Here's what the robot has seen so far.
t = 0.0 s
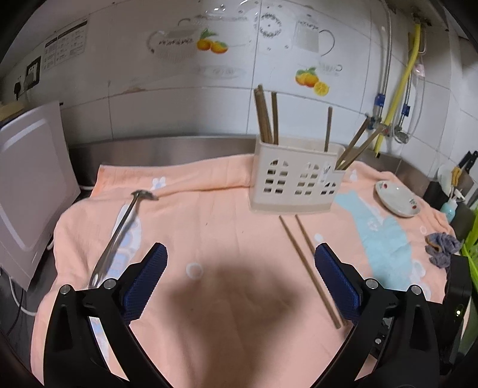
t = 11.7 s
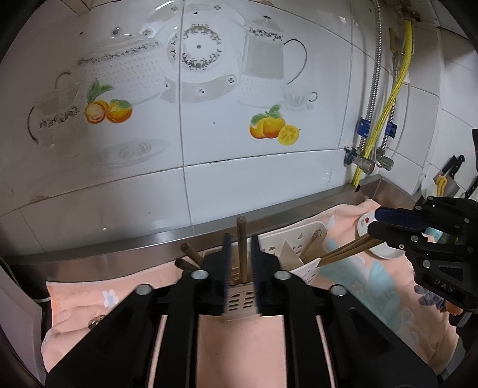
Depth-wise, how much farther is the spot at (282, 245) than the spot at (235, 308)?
1.7 inches

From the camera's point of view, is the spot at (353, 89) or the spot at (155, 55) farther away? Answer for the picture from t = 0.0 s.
the spot at (353, 89)

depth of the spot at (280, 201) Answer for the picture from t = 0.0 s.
14.0 inches

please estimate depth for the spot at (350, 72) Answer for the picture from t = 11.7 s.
10.7 inches

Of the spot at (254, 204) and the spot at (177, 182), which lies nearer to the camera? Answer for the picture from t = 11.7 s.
the spot at (177, 182)

